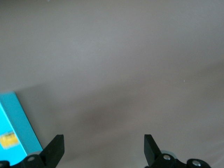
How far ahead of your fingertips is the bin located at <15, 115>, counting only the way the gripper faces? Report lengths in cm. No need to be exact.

27

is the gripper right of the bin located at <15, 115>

yes

